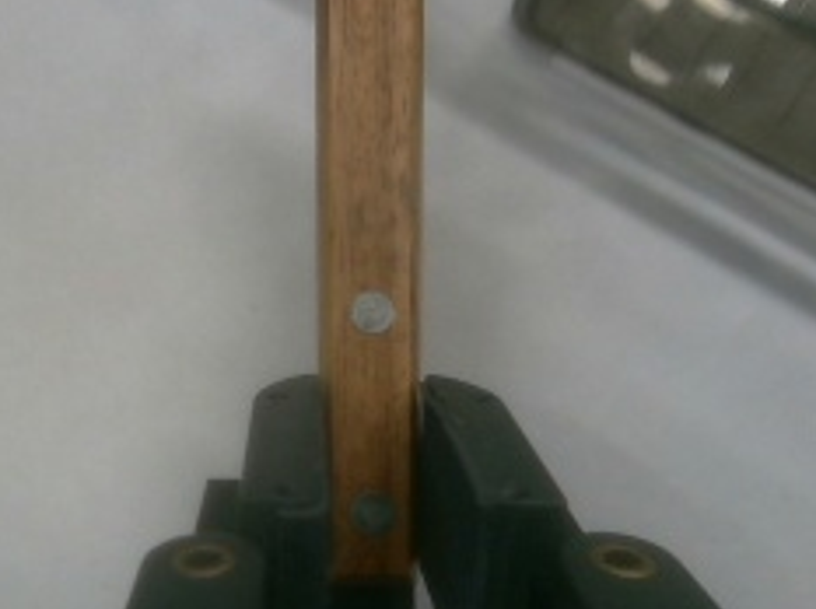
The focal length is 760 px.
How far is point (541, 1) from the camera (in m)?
0.157
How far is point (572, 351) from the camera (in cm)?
14.1
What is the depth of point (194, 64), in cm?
16.7
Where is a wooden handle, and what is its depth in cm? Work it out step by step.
Pixel: (369, 57)
Endpoints: (320, 271), (418, 271)
Size in pixels = 418 - 320 = 98 px
Actual size: about 1.1 cm
Distance from the camera = focal length * actual size / size in pixels = 760 * 1.1 / 98 = 8.5 cm
